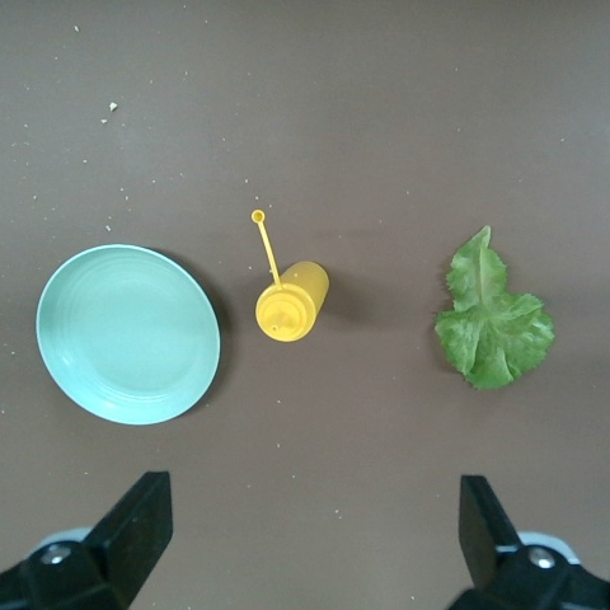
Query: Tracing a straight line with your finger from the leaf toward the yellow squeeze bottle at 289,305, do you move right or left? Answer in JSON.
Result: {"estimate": "left"}
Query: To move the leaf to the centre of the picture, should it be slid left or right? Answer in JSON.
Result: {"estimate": "left"}
